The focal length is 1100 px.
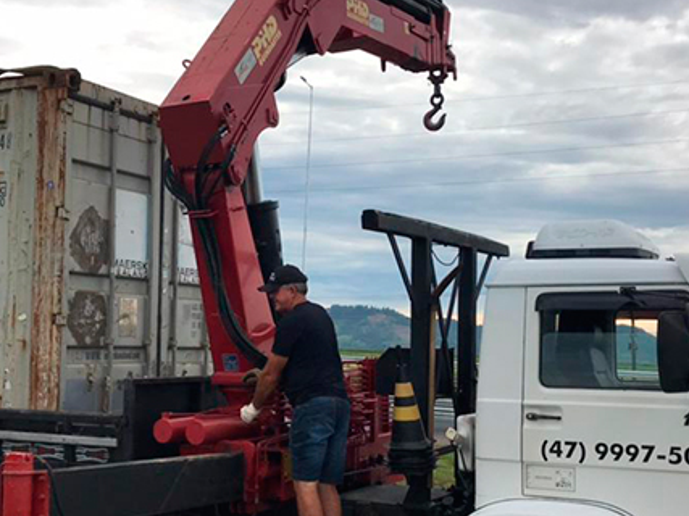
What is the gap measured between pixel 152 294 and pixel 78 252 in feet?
3.00

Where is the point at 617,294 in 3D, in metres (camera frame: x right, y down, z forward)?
(1.31, 0.18, 5.46)

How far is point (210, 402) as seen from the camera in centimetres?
711

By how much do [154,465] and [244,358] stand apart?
1.25m

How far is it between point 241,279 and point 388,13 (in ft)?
7.65

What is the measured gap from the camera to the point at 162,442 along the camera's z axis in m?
6.24

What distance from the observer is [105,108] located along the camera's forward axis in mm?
7439

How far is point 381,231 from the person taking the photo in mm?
5882

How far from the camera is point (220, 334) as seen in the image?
22.4 ft

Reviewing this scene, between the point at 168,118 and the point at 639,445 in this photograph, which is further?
the point at 168,118

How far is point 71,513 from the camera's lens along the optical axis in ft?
16.7

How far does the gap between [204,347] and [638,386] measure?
4.14m

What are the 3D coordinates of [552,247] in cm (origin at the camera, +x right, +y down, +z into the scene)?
(109, -5, 596)

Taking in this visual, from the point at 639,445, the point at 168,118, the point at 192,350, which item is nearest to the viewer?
the point at 639,445

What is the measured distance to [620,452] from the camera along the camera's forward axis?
530 cm

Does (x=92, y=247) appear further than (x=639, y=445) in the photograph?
Yes

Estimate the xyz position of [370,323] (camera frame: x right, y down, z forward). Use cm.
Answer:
(31, 80, 1350)

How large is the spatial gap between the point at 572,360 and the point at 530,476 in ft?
1.99

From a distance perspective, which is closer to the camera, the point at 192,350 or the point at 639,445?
the point at 639,445

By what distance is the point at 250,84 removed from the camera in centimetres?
669

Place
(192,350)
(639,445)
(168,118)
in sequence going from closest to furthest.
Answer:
(639,445) < (168,118) < (192,350)

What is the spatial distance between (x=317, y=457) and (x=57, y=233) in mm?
2304

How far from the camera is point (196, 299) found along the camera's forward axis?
845cm
